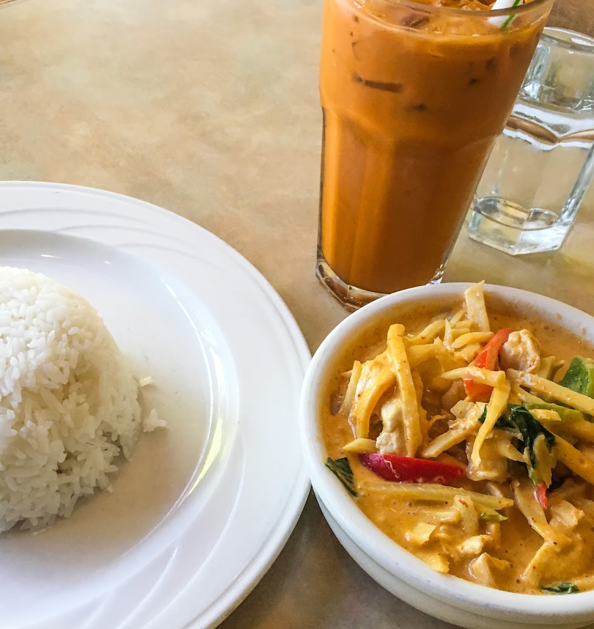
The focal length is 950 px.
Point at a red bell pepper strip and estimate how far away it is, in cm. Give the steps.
Location: (410, 468)
Edges: (361, 462), (462, 474)
Size in pixels = √((462 - 361)² + (474 - 462)²) = 102 px
Physical size ≈ 4.2 cm
Distance = focal length · physical size / size in pixels = 950 · 4.2 / 102 = 39.1 cm
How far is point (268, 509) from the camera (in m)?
0.405
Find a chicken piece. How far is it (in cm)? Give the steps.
Location: (392, 428)
Edges: (392, 453), (393, 396)
Size in pixels = √((393 - 392)² + (453 - 396)²) = 57 px
Physical size ≈ 2.4 cm
Distance = focal length · physical size / size in pixels = 950 · 2.4 / 57 = 40.0 cm
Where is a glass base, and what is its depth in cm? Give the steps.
Location: (351, 291)
Edges: (321, 283), (439, 282)
Size in pixels = √((439 - 321)² + (283 - 282)²) = 118 px
Physical size ≈ 6.5 cm
Distance = focal length · physical size / size in pixels = 950 · 6.5 / 118 = 52.3 cm
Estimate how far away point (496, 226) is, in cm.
56.3
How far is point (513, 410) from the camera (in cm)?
39.4
